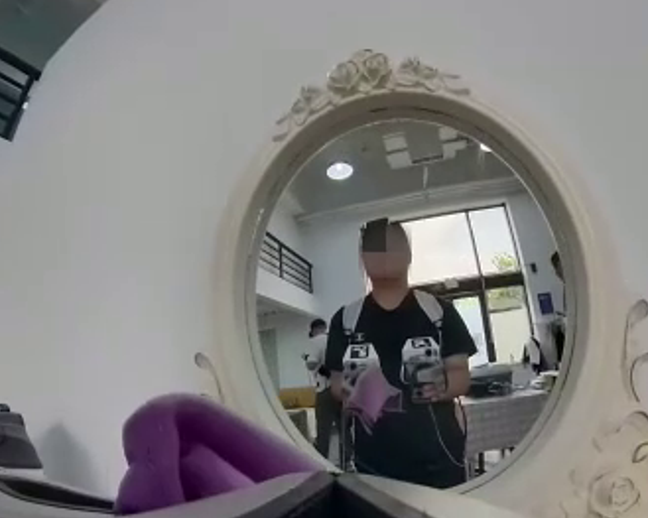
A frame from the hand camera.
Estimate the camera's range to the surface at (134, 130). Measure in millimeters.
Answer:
650 mm.
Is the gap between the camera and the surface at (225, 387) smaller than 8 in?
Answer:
No.
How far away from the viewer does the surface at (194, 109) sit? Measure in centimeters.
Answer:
57.8 cm.
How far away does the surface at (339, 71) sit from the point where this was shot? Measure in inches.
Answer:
17.9 in.
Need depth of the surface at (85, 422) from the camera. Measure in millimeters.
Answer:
491 mm.
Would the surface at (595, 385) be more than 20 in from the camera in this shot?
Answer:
No.
